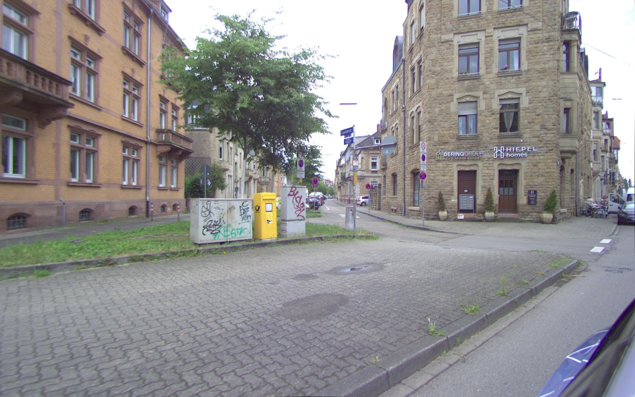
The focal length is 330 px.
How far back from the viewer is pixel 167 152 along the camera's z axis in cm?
2379

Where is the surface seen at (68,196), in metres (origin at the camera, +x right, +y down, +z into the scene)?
(-10.62, 0.07, 14.26)

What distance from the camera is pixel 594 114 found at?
33286mm

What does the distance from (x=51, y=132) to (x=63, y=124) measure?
1005 mm

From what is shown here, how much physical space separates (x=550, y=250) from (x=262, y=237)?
830cm

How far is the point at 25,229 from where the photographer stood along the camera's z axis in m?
11.9

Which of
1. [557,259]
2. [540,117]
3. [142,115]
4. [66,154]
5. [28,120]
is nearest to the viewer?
[557,259]

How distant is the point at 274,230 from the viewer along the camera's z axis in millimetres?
10964

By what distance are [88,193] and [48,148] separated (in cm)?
310

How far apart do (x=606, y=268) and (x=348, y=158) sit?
6122 cm

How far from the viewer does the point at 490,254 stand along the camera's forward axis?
26.2ft

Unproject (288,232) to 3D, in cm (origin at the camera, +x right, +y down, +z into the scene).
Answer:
(-71, 106, 953)

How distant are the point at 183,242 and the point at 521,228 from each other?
15.7 metres

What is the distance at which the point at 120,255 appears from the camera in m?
6.23

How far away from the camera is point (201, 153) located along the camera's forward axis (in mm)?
36013

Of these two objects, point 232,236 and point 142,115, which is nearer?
point 232,236

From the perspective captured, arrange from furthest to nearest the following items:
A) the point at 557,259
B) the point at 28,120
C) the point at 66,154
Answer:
the point at 66,154, the point at 28,120, the point at 557,259

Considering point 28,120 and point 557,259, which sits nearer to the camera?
point 557,259

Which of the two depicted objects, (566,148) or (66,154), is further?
(566,148)

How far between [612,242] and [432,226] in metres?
6.77

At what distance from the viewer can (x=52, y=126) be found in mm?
13112

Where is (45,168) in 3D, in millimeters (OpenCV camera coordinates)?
(-10480, -978, 12838)

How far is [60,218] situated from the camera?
13.5 m
